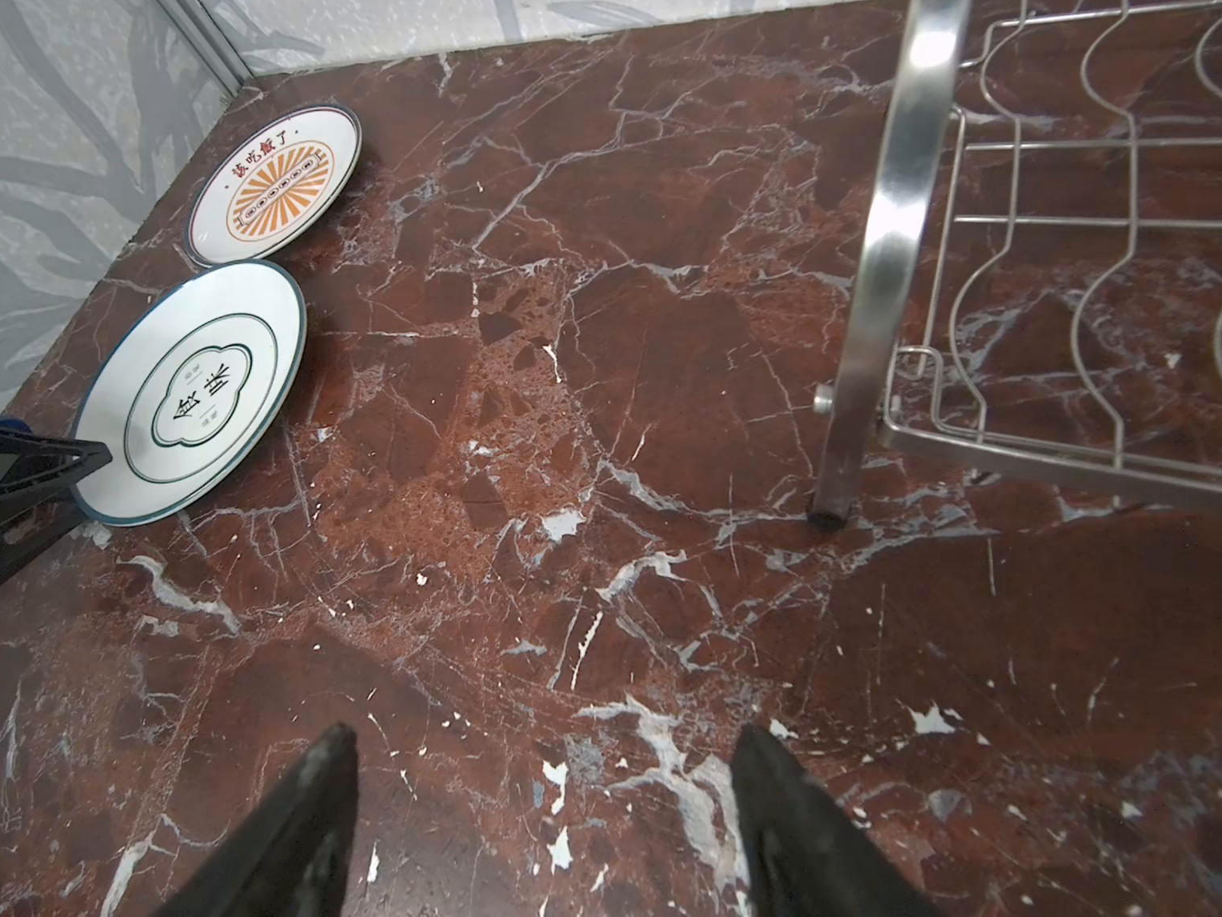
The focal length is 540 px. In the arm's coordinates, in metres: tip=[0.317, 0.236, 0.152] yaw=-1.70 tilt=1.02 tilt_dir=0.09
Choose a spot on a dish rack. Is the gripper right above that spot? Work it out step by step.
Dish rack: at (1099, 348)
Spot straight below the gripper: (654, 761)
Gap right in the image ~ 0.198 m
Gap up in the image ~ 0.136 m
Image right, in the arm's axes = (cos(yaw), sin(yaw)) = (cos(-1.70), sin(-1.70)) = (-0.129, -0.992)
Image up, in the arm's axes = (-sin(yaw), cos(yaw)) = (0.992, -0.129)
Move = gap right * image right + gap up * image up = 0.198 * (-0.129, -0.992) + 0.136 * (0.992, -0.129) = (0.109, -0.214) m
New position = tip + move = (0.317, 0.236) + (0.109, -0.214) = (0.426, 0.022) m
Distance to move = sqrt(0.109**2 + (-0.214)**2) = 0.240 m
Lined up (within 0.02 m)? 0.240 >= 0.02, so no
